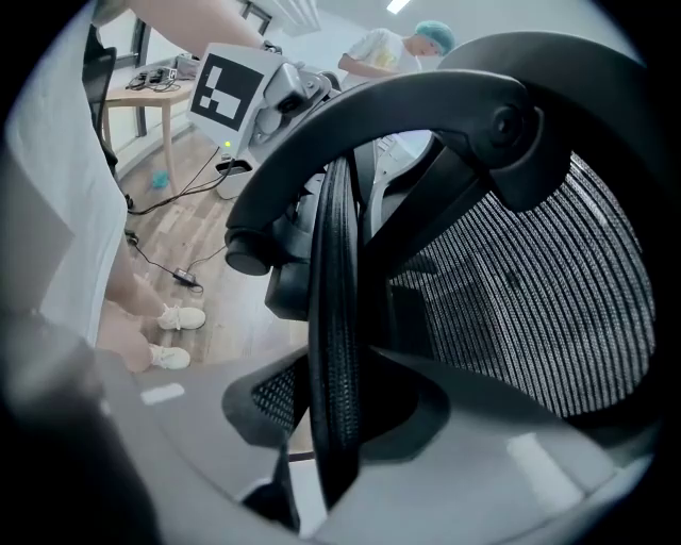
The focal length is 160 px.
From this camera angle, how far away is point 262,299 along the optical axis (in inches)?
37.28

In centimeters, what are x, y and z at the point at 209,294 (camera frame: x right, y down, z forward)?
(-78.7, 15.6, 78.5)

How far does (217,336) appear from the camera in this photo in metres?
0.717

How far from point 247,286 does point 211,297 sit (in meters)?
0.229

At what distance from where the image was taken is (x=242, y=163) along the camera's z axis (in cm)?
109.1

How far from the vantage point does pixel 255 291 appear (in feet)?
3.112

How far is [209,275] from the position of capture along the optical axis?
82.9cm

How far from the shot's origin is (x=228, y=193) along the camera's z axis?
42.14 inches

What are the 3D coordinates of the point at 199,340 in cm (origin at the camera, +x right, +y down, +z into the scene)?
(-77.2, 39.1, 65.6)

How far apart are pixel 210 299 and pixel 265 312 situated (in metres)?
0.342

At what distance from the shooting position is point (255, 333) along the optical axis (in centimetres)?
83.5

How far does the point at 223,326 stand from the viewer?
29.92 inches

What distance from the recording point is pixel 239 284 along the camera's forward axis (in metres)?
0.910

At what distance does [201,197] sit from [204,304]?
0.889m

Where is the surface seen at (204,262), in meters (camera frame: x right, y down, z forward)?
(-0.876, -0.035, 0.842)
